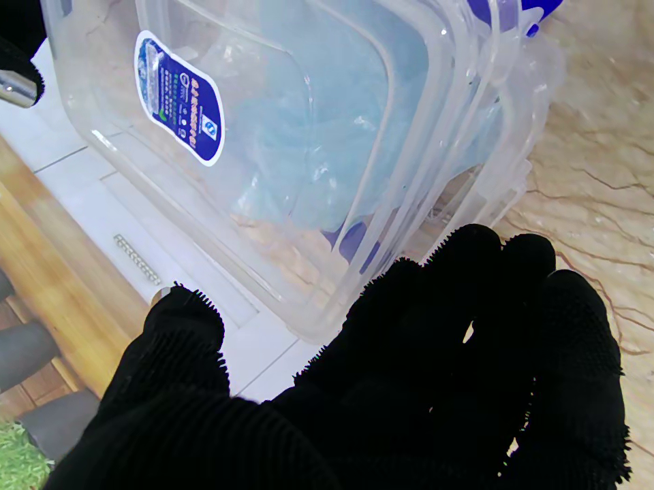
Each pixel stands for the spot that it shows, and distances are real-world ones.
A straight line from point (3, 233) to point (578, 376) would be 49.5 centimeters long.
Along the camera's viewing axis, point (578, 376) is 8.8 centimeters out.
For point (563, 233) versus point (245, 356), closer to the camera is point (563, 233).
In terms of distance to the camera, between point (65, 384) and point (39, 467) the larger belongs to point (65, 384).
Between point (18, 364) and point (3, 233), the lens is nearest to point (18, 364).
